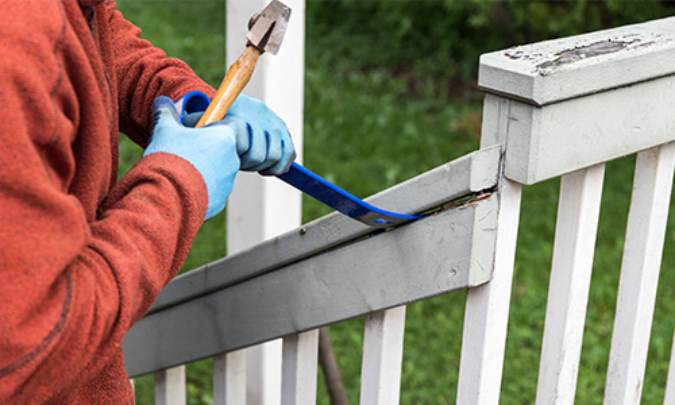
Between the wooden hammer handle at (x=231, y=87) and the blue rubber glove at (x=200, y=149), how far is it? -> 0.11 metres
